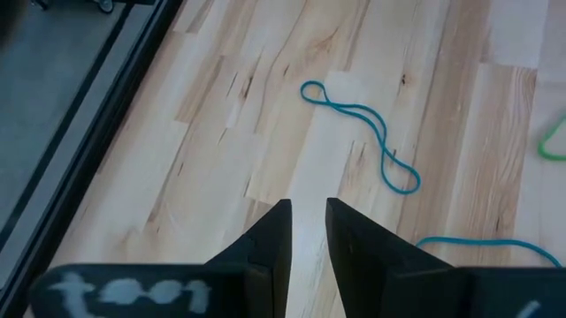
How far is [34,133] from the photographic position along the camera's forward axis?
160.9 cm

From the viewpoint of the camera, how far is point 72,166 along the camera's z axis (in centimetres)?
31.4

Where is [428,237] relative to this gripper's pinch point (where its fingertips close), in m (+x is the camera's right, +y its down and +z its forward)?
(0.102, 0.040, 0.112)

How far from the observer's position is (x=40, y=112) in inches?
65.16

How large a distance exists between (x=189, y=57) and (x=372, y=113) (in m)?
0.227

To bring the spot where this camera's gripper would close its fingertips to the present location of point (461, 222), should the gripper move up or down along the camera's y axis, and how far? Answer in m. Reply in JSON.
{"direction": "down", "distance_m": 0.028}

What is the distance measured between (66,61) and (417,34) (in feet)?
6.969

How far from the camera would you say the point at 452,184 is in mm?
228

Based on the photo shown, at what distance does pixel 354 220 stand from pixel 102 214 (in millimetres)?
314

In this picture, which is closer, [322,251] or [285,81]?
[322,251]

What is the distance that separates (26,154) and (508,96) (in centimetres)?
210.2

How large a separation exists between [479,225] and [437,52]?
6.30 inches

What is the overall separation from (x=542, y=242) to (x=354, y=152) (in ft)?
0.488

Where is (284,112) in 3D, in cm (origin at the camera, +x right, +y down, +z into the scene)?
(0.0, -4.9, 28.9)

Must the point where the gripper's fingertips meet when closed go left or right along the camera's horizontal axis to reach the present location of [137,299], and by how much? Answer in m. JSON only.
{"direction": "left", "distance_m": 0.029}

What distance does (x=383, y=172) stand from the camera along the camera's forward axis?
0.245 meters

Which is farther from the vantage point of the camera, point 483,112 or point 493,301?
point 483,112

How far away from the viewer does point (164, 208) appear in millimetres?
290

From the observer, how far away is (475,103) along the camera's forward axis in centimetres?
24.3

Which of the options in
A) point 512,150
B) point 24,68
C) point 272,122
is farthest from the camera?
point 24,68

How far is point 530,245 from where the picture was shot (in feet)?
0.664

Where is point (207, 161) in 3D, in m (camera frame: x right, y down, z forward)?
(-0.079, 0.000, 0.294)

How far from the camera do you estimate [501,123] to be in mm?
233

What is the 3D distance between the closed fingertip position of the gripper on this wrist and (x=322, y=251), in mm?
142

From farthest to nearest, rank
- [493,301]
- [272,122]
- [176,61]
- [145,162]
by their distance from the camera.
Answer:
[176,61]
[145,162]
[272,122]
[493,301]

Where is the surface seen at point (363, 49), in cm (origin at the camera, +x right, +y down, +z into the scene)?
(8.0, -11.3, 28.8)
